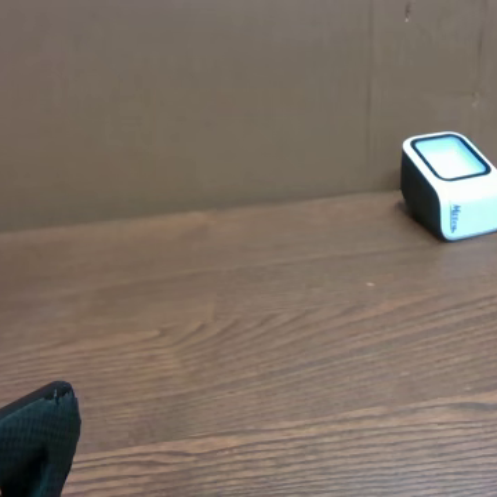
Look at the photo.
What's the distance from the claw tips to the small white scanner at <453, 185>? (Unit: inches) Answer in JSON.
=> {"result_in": 17.1}
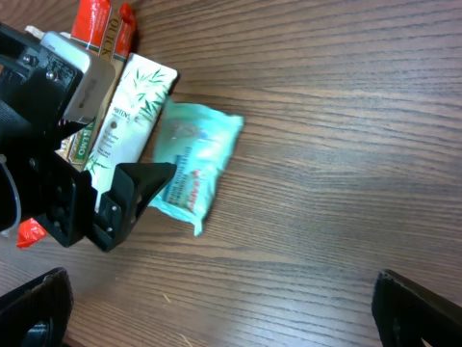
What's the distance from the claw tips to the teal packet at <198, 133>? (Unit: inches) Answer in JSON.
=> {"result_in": 9.7}
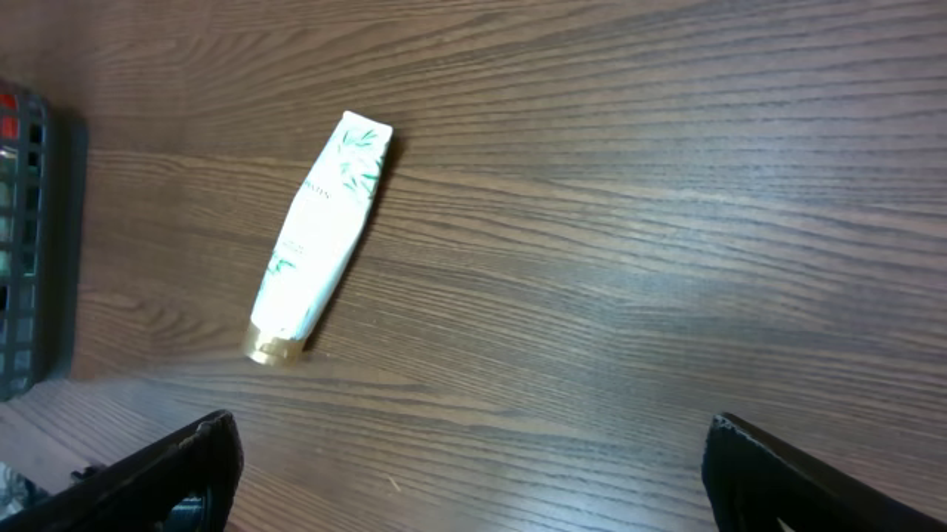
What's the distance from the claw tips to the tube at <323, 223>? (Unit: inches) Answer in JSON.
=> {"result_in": 12.2}
